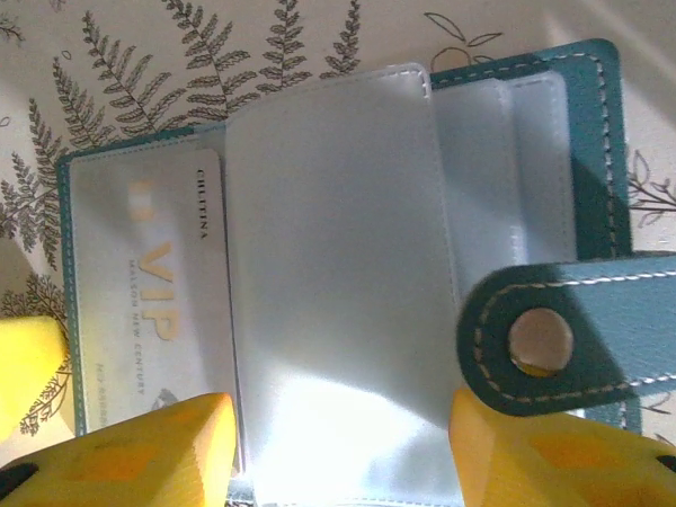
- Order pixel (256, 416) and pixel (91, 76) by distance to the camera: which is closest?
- Pixel (256, 416).
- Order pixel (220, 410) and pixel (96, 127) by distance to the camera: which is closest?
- Pixel (220, 410).
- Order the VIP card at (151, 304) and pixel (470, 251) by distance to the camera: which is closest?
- Pixel (470, 251).
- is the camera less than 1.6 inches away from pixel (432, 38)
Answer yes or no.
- No.
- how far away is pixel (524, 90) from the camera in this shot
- ~3.5 inches.
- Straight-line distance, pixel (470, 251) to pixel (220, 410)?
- ~2.3 inches.
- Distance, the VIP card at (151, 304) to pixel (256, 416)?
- ~1.8 inches.
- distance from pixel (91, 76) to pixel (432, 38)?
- ~4.4 inches.
